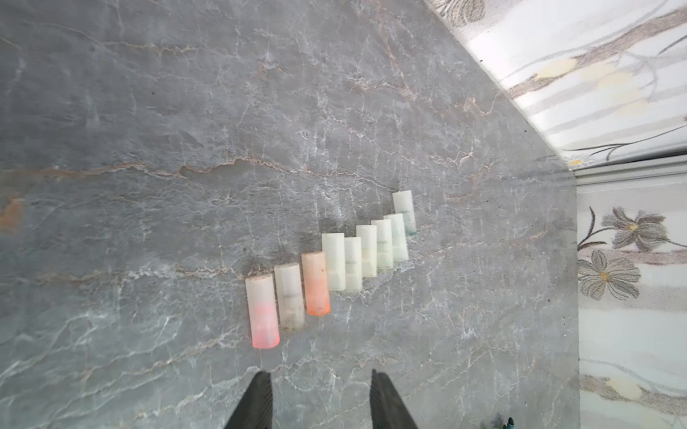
**Question:** Based on this photo, what's the distance between the spot at pixel (645, 155) and the spot at pixel (212, 304)?
1) 1505mm
2) 876mm
**Answer:** 2

**Question:** I want to know how far the spot at pixel (97, 238) is from the spot at pixel (549, 180).
1) 642mm
2) 1395mm
**Answer:** 1

**Question:** distance camera the spot at pixel (376, 334)
1) 238mm
2) 160mm
3) 108mm
4) 72mm
**Answer:** 1

**Question:** Pick the nearer of the spot at pixel (645, 155) and the spot at pixel (212, 304).
1) the spot at pixel (212, 304)
2) the spot at pixel (645, 155)
**Answer:** 1

**Question:** Compute the depth of the spot at pixel (183, 299) in camera coordinates.
1) 60mm
2) 226mm
3) 146mm
4) 94mm
**Answer:** 3

**Question:** Taking depth into account, what's the distance between the spot at pixel (376, 334) and the spot at pixel (183, 299)?
1) 149mm
2) 103mm
3) 49mm
4) 71mm
**Answer:** 1

